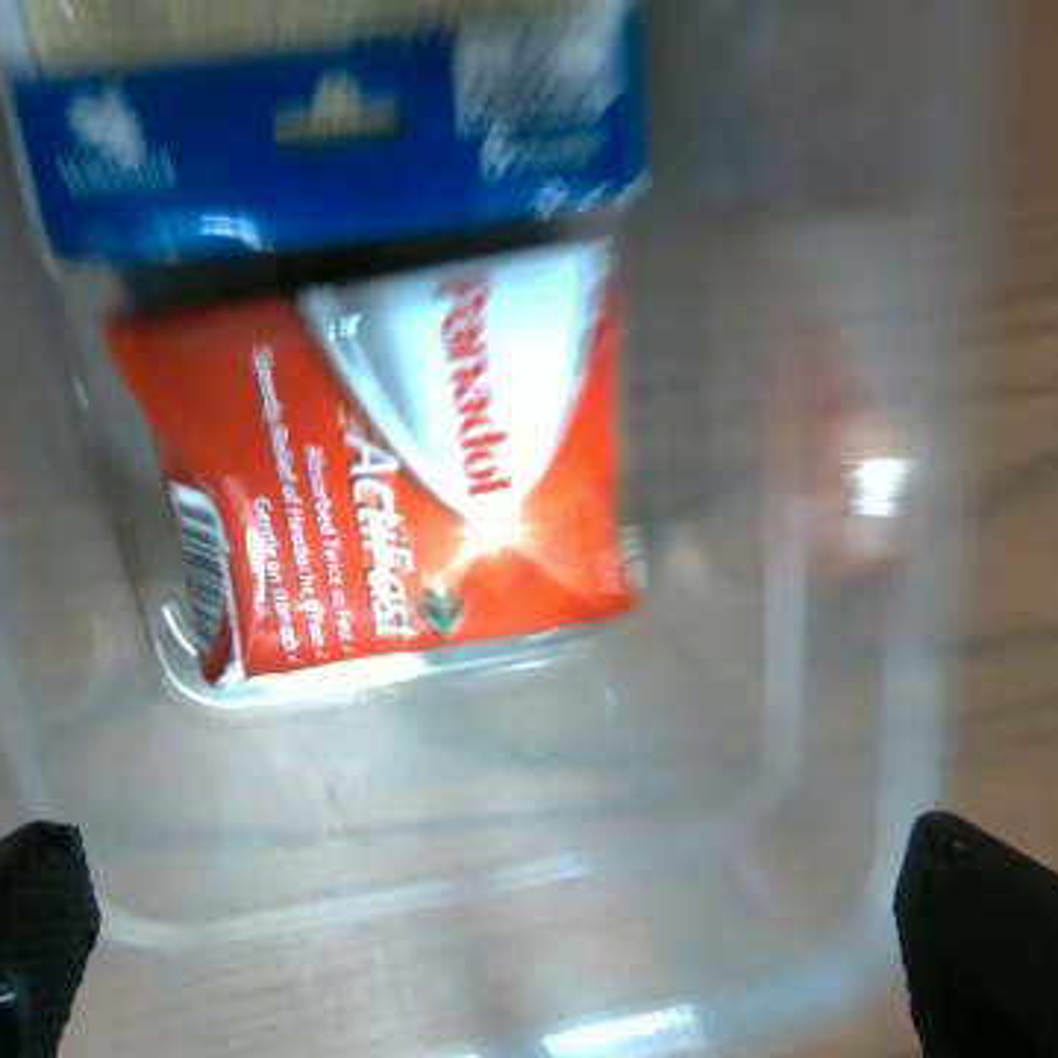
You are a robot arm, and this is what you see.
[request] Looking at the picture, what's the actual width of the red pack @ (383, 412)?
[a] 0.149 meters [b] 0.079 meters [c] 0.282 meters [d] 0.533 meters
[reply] b
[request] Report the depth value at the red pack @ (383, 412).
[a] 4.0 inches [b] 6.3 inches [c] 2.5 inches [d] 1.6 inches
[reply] b
